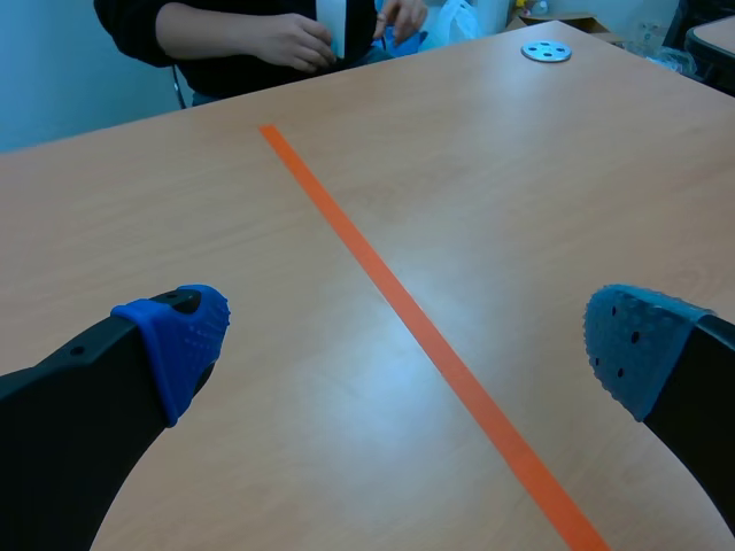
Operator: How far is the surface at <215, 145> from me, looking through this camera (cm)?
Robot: 54.2
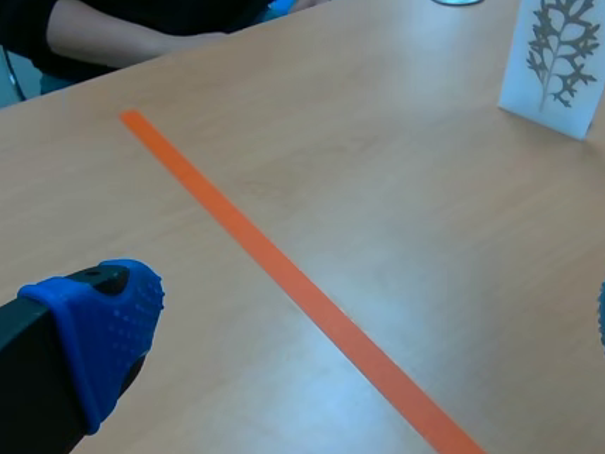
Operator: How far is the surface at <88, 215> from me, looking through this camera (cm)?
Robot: 46.2
